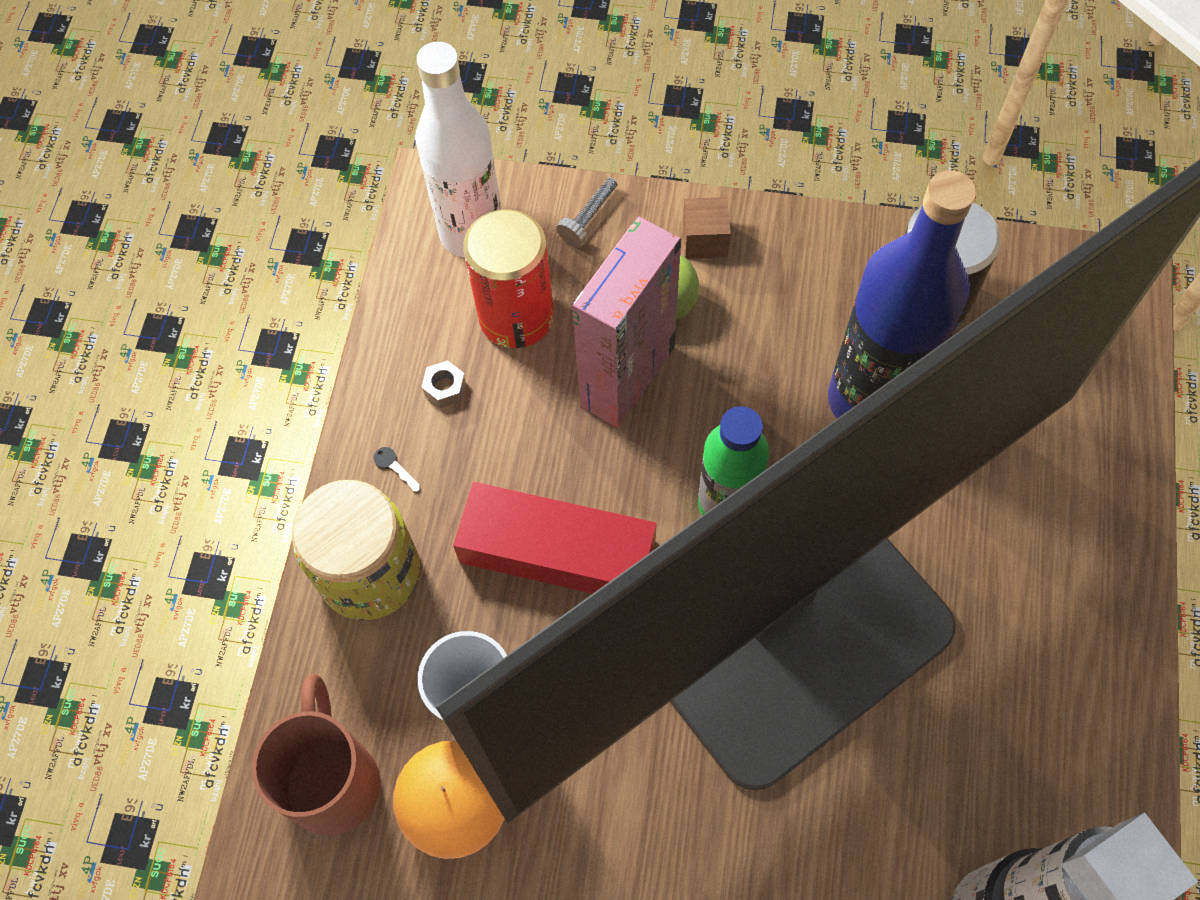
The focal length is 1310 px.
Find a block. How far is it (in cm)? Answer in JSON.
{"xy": [549, 538], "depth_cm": 102.2}
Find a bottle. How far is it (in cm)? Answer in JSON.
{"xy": [906, 296], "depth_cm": 91.0}
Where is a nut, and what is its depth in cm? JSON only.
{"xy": [440, 374], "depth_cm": 111.9}
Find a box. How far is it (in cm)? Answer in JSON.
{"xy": [627, 320], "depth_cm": 96.2}
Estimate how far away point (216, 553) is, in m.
1.829
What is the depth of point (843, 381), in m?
1.051
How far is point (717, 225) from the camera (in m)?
1.139
